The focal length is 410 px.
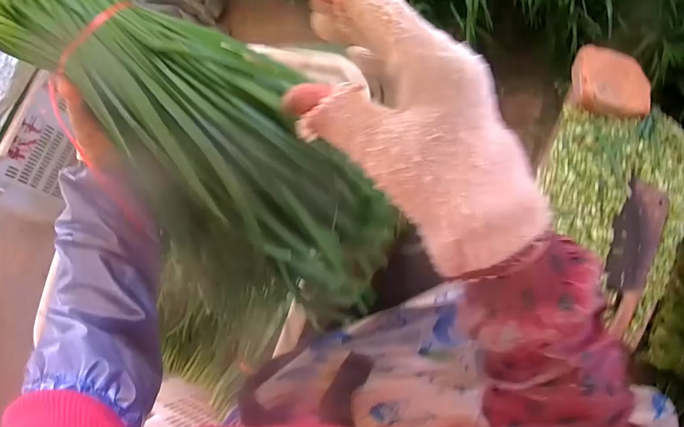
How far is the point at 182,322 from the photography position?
0.72m

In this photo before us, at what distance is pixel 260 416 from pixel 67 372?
0.614ft

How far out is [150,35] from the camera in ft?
0.89

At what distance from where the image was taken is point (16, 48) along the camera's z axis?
229mm

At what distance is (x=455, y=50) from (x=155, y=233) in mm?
290

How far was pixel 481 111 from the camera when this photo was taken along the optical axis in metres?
0.18

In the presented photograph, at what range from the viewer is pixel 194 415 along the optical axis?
0.64m

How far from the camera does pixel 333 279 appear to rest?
15.24 inches

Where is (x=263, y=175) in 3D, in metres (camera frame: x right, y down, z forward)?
(-0.065, -0.031, 0.335)

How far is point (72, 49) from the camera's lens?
0.791 ft

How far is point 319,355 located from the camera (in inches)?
16.31

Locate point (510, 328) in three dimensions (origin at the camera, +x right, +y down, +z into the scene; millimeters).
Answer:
(89, 56, 193)

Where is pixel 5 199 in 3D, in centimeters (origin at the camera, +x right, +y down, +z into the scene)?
(-117.0, -5.4, 110.1)

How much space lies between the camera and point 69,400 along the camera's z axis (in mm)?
206
